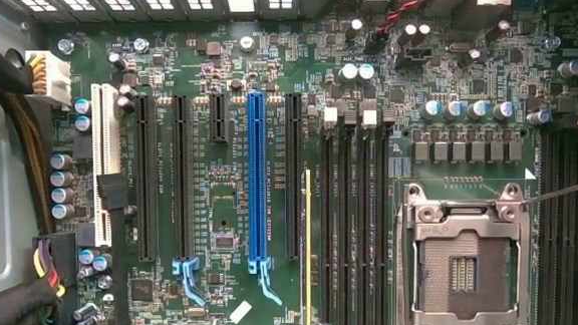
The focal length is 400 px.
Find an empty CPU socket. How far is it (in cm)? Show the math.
Position in the image: (462, 271)
Edge pixels: (395, 273), (529, 273)
Apparent span = 529 - 395 = 134 px
Physical span ~ 7.7 cm
Depth = focal length * physical span / apparent span = 400 * 7.7 / 134 = 23.0 cm
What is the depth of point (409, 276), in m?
0.225
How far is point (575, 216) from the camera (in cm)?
22.4
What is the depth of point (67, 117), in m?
0.220
